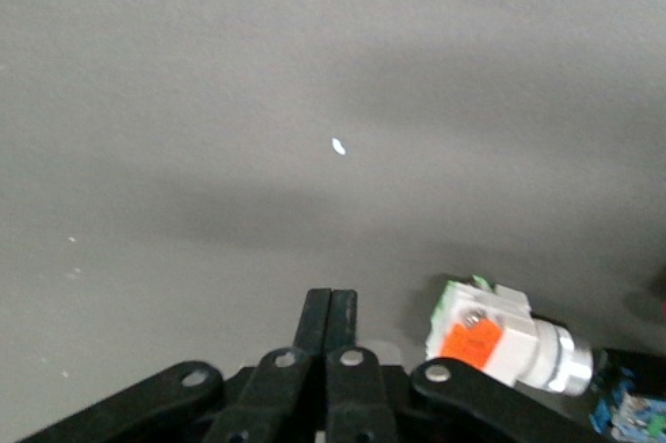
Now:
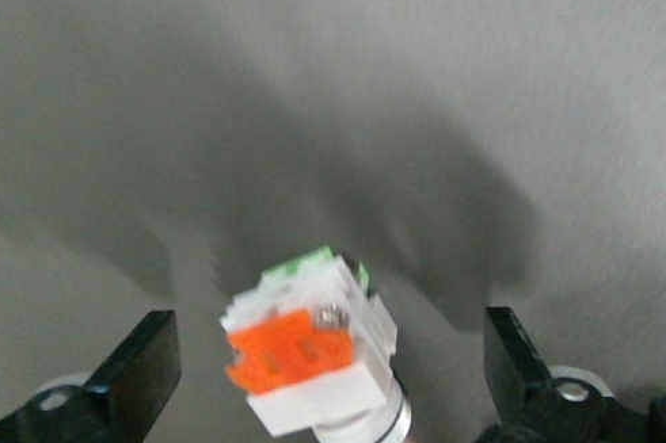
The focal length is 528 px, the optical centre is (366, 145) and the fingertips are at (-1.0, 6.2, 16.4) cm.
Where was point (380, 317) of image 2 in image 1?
[506, 296]
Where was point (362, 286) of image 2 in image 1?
[483, 287]
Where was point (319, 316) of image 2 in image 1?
[467, 321]
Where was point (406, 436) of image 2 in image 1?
[574, 348]
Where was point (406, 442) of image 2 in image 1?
[576, 352]
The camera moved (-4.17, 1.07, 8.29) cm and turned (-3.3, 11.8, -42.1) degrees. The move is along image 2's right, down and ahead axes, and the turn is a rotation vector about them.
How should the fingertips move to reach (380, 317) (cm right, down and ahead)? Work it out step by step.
Match in image 1: (506, 296)
Lens distortion: small
Without the rotation = (506, 296) rotated by (3.3, -11.8, 42.1) degrees = (280, 280)
Disparity in x = 280 − 380 = -100 px
Pixels from centre = 280 − 366 = -86 px
Depth = (focal length × move right − pixels from centre × move ahead) ÷ disparity = (528 × (-4.17) − (-86) × 8.29) ÷ (-100) = (-2201.76 − (-712.94)) ÷ (-100) = -1488.82 ÷ (-100) = 14.9 cm
Right of the camera = (x − centre x) × depth ÷ focal length = (380 − 366) × 14.9 ÷ 528 = 0.4 cm
Down from the camera = (y − centre y) × depth ÷ focal length = (317 − 145) × 14.9 ÷ 528 = 4.9 cm
From the fingertips = (right, down, depth) − fingertips = (0.4, 4.9, 14.9) − (-1.0, 6.2, 16.4) = (1.4, -1.3, -1.5) cm
Would closing now pinch that exact spot? maybe
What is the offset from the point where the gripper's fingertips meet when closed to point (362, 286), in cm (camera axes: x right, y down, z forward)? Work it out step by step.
Match in image 1: (483, 287)
Lens distortion: small
Without the rotation = (483, 287) rotated by (3.3, -11.8, 42.1) degrees = (269, 260)
Disparity in x = 269 − 362 = -93 px
Pixels from centre = 269 − 366 = -97 px
Depth = (focal length × move right − pixels from centre × move ahead) ÷ disparity = (528 × (-4.17) − (-97) × 8.29) ÷ (-93) = (-2201.76 − (-804.13)) ÷ (-93) = -1397.63 ÷ (-93) = 15.0 cm
Right of the camera = (x − centre x) × depth ÷ focal length = (362 − 366) × 15.0 ÷ 528 = -0.1 cm
Down from the camera = (y − centre y) × depth ÷ focal length = (286 − 145) × 15.0 ÷ 528 = 4.0 cm
From the fingertips = (right, down, depth) − fingertips = (-0.1, 4.0, 15.0) − (-1.0, 6.2, 16.4) = (0.9, -2.2, -1.4) cm
Would closing now pinch that exact spot? no
